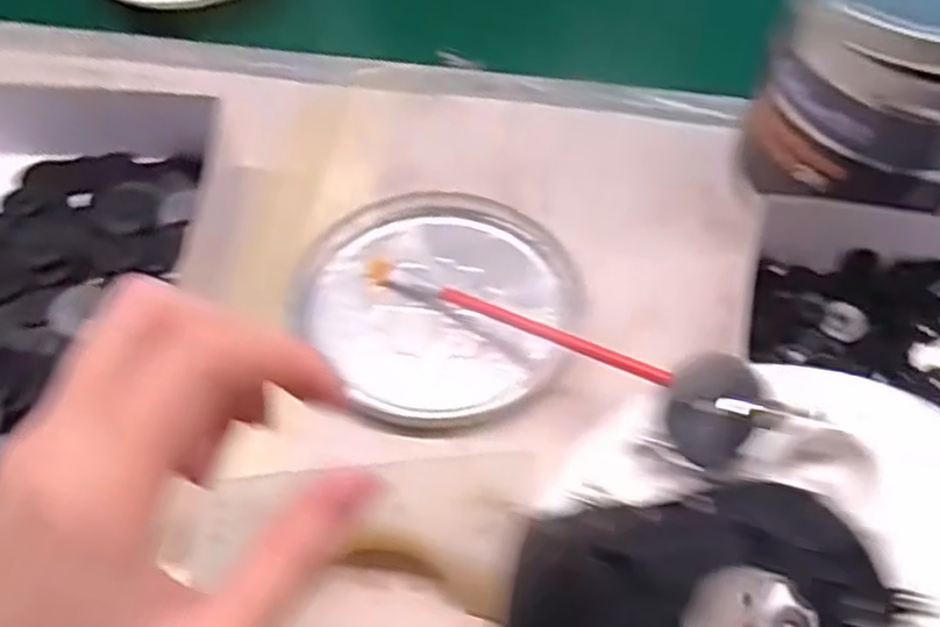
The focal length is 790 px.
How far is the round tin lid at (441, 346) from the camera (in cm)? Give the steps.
Opposite edges: (289, 313), (583, 311)
True span ≈ 13.5 cm
Span in the image = √((583 − 289)² + (313 − 311)²) = 294 px
Distance = focal length × true span / span in the image = 790 × 13.5 / 294 = 36.3 cm
